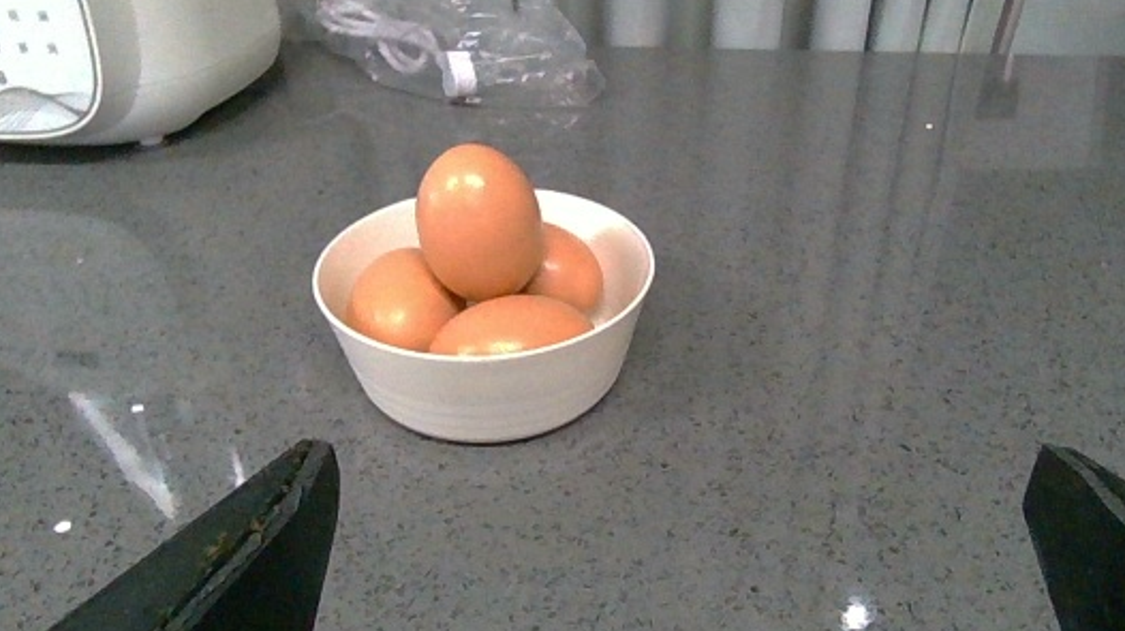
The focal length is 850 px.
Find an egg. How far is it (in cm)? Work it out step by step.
Location: (478, 214)
Edges: (464, 144), (492, 295)
Span in the image = √((492 − 464)² + (295 − 144)²) = 154 px
Actual span ≈ 5.2 cm
Distance from the camera = focal length × actual span ÷ span in the image = 850 × 5.2 ÷ 154 = 28.7 cm
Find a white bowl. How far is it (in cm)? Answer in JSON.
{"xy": [505, 396], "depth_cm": 26.6}
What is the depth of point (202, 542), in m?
0.078
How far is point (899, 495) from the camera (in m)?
0.270
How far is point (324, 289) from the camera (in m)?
0.290
